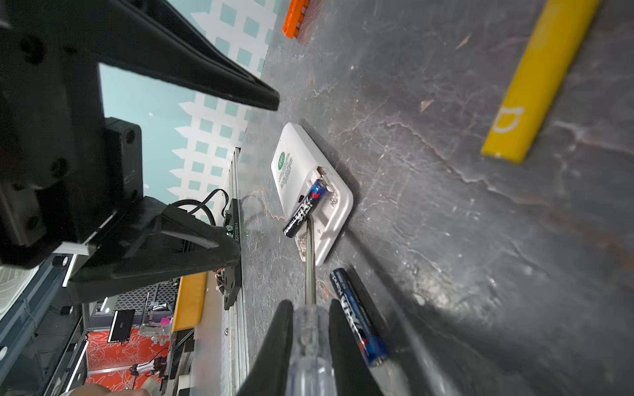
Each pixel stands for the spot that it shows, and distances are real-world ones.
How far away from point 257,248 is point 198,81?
0.757ft

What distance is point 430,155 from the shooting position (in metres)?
0.092

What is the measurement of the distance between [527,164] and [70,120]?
0.521ft

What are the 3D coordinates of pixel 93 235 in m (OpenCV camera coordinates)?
(-0.122, 0.025, 0.124)

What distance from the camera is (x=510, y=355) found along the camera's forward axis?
2.39 inches

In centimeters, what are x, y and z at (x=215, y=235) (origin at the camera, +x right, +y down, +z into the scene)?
(-6.5, 2.9, 15.1)

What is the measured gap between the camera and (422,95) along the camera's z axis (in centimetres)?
10.0

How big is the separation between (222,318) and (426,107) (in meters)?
0.420

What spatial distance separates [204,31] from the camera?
18.91 inches

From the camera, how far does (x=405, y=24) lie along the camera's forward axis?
0.117 metres

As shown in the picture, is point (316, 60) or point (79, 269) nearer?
point (79, 269)

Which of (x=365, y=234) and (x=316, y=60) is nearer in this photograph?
(x=365, y=234)

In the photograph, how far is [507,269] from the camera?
64 millimetres

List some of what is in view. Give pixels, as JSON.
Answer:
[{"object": "clear-handled screwdriver", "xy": [311, 260]}]

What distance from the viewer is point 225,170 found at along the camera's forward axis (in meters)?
0.662

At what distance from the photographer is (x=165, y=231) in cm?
15.4

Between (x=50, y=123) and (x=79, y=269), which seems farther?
(x=79, y=269)

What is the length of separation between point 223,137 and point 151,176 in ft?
0.727
